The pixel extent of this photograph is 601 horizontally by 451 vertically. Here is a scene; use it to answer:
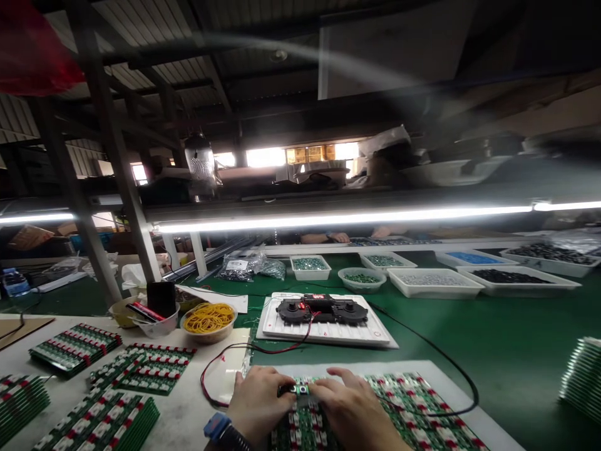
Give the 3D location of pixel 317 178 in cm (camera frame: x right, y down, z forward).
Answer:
(3.7, -15.5, 52.2)

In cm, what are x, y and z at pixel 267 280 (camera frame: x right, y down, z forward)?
(-14.0, 30.7, 80.5)

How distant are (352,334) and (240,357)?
264mm

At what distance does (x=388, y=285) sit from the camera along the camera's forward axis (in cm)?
76.0

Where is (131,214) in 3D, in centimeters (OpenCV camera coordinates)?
(-43.5, -4.0, 42.7)

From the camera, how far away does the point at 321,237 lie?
132.1 cm

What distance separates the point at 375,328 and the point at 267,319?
0.260 meters

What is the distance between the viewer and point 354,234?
52.25 inches

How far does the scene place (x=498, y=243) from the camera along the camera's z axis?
1.086 m

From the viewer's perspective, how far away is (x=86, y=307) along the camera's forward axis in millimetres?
550

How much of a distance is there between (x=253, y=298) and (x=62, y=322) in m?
0.587

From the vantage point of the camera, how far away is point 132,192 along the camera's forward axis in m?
0.417

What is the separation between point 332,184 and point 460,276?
24.19 inches

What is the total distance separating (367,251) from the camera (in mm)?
1047

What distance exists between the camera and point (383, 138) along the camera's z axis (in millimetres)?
610

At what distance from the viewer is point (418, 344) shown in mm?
496

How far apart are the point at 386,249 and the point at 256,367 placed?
88.3 centimetres

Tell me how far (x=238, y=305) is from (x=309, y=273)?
326 millimetres
